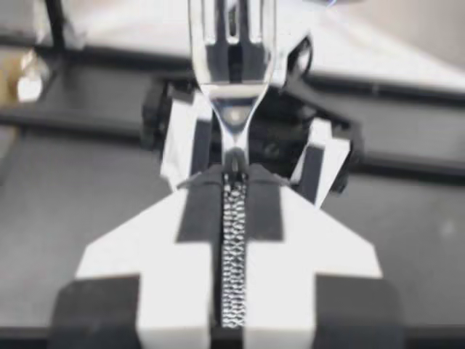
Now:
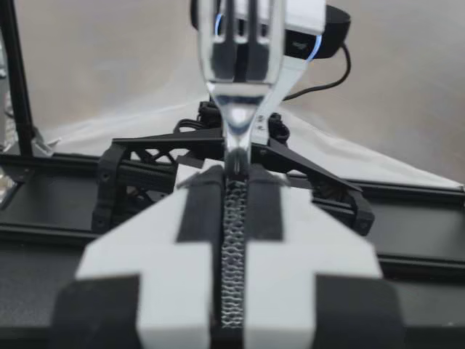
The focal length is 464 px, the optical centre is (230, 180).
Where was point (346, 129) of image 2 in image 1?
[376, 23]
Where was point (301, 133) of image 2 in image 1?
[330, 26]
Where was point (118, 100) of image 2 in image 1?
out of view
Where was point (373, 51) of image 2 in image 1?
out of view
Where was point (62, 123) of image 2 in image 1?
[91, 13]
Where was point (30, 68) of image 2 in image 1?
out of view
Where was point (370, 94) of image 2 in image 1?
out of view
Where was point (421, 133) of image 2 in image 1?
[453, 30]
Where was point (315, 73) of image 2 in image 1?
out of view
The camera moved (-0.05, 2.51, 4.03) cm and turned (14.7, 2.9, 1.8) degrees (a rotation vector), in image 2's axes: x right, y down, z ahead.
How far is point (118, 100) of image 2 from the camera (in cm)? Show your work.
In image 1: out of view, so can't triangulate
Depth ≈ 78.3 cm
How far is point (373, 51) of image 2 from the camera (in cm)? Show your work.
In image 1: out of view, so can't triangulate
Depth ≈ 77.4 cm
